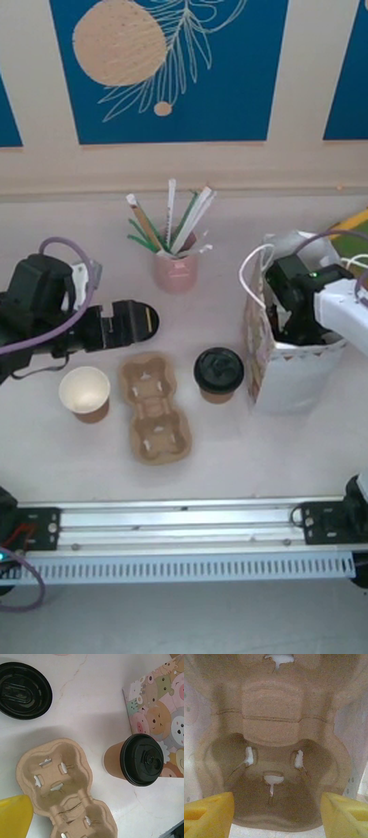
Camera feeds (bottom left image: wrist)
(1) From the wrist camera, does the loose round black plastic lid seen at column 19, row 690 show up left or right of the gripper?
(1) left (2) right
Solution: 1
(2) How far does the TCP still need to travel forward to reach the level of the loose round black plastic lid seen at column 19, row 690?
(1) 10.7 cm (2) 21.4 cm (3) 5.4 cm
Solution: 2
